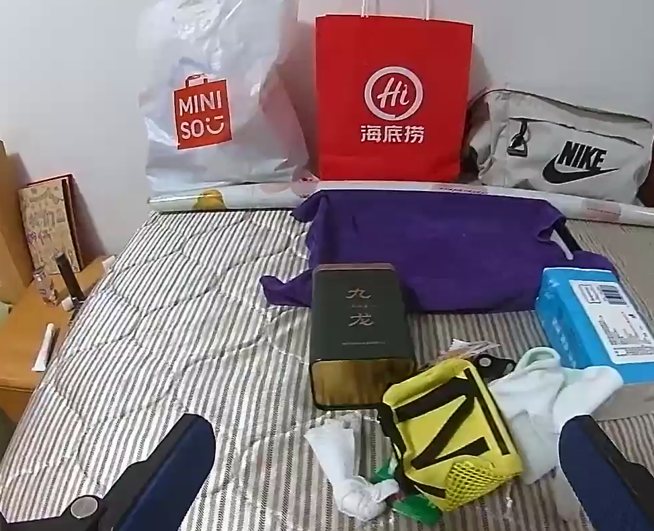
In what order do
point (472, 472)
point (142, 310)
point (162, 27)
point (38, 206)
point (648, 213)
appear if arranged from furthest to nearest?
point (38, 206) > point (648, 213) > point (162, 27) > point (142, 310) > point (472, 472)

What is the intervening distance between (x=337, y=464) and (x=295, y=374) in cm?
10.6

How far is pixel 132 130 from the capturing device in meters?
0.719

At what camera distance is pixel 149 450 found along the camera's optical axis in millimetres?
296

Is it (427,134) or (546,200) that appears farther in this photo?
(427,134)

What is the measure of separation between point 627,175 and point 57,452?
862mm

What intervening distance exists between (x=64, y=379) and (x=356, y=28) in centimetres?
56.5

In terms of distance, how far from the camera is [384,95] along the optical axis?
0.571m

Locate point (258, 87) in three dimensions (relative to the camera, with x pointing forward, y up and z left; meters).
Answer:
(0.522, 0.241, 0.099)

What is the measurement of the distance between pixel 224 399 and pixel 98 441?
0.415 feet

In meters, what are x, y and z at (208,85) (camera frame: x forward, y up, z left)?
(0.519, 0.248, 0.169)

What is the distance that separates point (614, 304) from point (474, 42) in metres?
0.519

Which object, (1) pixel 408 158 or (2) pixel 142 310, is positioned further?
(1) pixel 408 158

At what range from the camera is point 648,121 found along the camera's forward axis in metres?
0.544

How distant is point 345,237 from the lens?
0.522 m

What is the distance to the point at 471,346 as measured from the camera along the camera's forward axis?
364 millimetres

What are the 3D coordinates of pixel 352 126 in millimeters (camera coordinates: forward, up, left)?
(605, 213, -34)

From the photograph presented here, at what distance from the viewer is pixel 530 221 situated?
0.536 m

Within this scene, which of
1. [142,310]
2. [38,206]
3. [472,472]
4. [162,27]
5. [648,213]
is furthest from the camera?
[38,206]

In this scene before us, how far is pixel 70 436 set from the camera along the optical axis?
30.2 centimetres

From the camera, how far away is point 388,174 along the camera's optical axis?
0.643 metres

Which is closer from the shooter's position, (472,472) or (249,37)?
(472,472)

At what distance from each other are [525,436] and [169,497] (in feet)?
0.807
